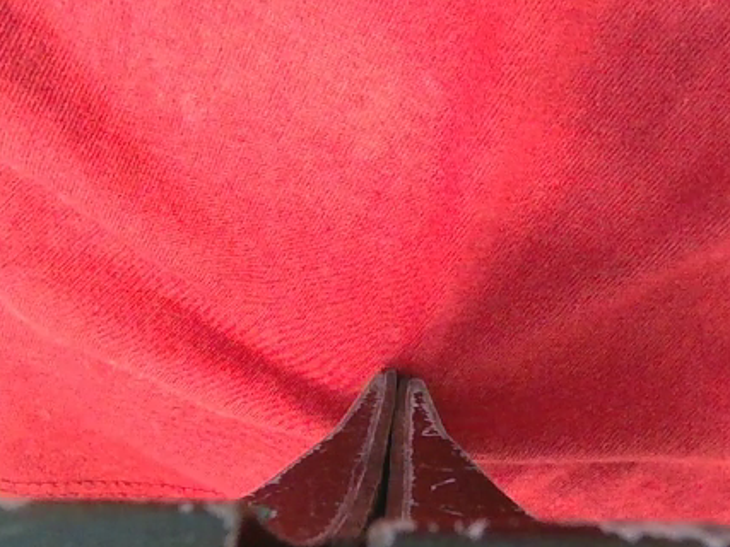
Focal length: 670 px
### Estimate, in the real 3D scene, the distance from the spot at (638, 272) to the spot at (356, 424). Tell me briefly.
Around 2.2 inches, point to point.

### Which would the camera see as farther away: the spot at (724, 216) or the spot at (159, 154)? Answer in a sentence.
It's the spot at (159, 154).

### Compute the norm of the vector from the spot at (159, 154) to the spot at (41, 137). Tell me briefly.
Somewhere around 0.8 inches.

